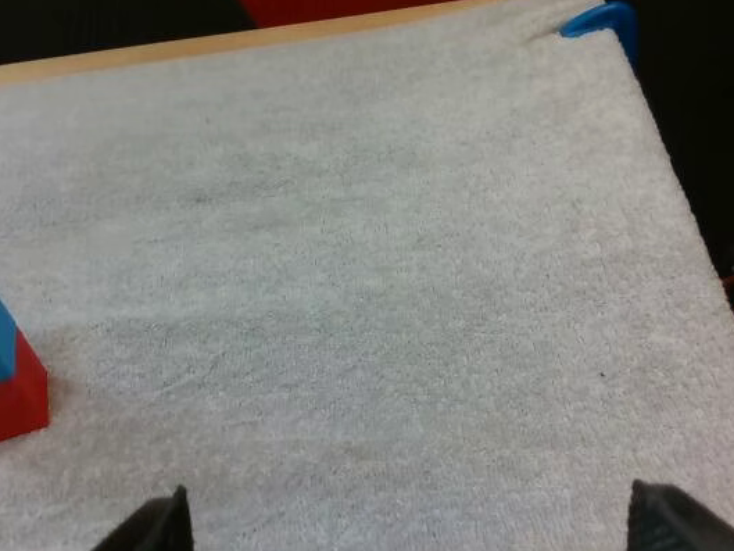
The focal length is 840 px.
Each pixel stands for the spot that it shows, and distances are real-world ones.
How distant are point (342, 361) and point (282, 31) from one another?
14.89 inches

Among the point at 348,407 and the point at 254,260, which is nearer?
the point at 348,407

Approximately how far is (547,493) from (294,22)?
0.809 m

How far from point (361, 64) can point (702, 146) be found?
69.0 centimetres

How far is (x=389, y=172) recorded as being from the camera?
21.65 inches

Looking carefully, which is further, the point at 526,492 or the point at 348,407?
the point at 348,407

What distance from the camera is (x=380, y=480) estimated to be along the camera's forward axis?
1.253ft

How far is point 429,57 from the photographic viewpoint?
64.7 cm

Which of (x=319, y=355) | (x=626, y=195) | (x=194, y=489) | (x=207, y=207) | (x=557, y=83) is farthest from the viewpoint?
(x=557, y=83)

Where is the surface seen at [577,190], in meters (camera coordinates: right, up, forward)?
(0.126, 0.050, 0.510)

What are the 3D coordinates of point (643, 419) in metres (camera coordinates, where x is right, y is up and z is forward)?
(0.126, -0.066, 0.385)

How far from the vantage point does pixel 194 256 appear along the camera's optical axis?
0.517 meters

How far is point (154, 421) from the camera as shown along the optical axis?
16.79 inches

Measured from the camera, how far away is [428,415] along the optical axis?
0.404 m

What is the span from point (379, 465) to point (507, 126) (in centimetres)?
27.3

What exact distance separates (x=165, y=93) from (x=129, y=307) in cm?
23.8

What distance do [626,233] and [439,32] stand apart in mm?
273

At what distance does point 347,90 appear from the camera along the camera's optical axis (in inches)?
24.83

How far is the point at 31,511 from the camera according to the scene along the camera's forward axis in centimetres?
39.8

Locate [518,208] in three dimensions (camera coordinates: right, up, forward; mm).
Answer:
(90, 40, 505)

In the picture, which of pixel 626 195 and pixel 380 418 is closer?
pixel 380 418

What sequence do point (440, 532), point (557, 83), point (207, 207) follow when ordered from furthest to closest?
point (557, 83) > point (207, 207) > point (440, 532)

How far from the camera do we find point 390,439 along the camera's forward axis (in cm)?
39.8
